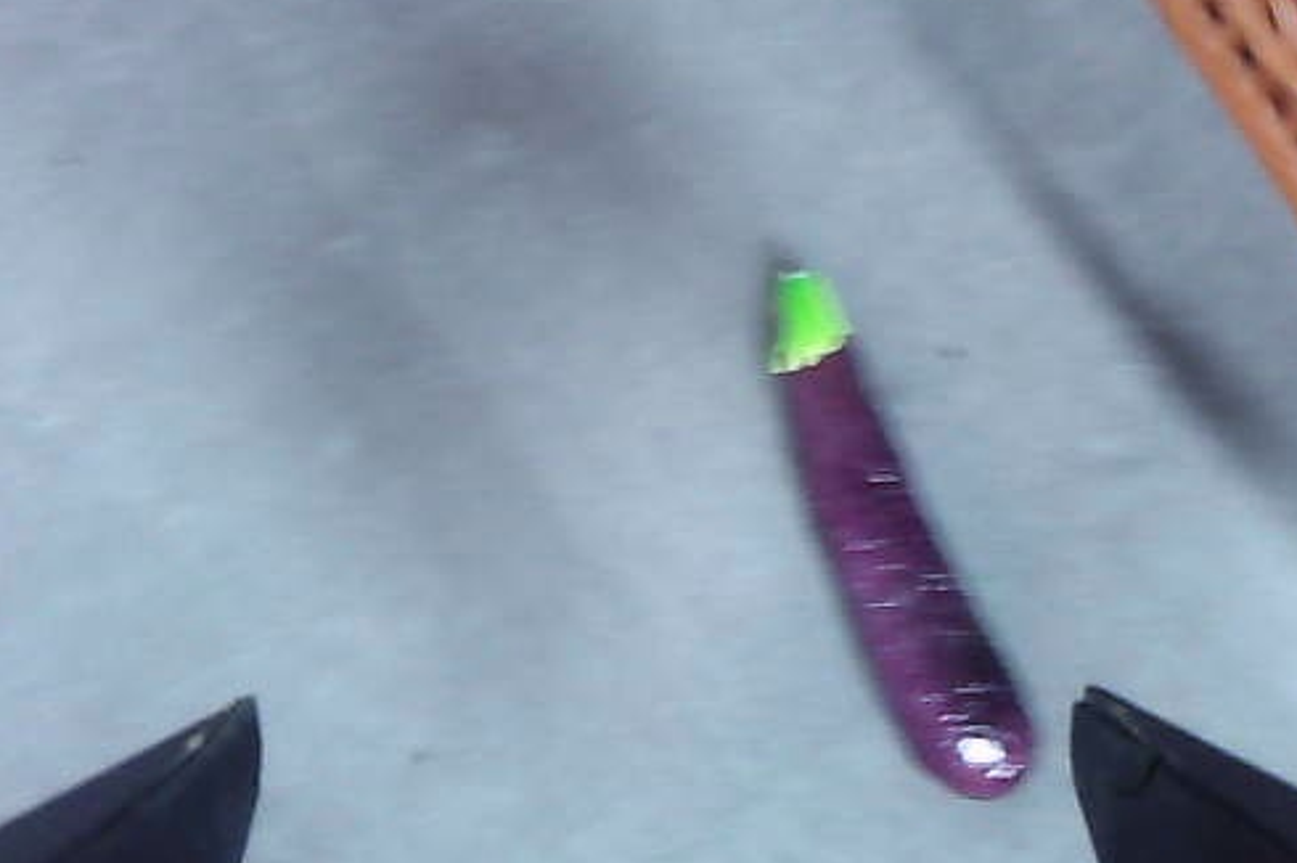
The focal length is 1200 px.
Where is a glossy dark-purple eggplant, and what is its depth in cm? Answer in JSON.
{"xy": [898, 559], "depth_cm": 36.6}
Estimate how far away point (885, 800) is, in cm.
38.5
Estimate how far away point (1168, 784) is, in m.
0.109
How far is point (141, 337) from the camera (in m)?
0.413
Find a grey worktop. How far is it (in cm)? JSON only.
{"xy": [334, 387], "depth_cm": 40.9}
